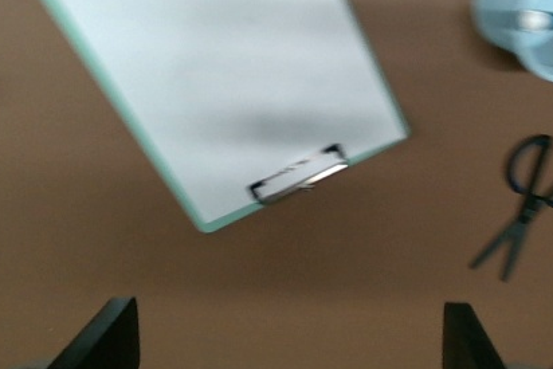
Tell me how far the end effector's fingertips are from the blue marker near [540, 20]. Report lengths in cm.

26.7 centimetres

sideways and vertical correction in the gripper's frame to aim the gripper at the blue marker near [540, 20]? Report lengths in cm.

15.2 centimetres right and 10.8 centimetres up

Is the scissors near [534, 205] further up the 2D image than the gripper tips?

yes

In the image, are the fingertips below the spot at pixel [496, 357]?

no

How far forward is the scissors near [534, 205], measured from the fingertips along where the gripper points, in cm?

34.9 centimetres

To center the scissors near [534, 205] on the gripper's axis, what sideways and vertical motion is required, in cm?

22.0 centimetres right and 6.2 centimetres down

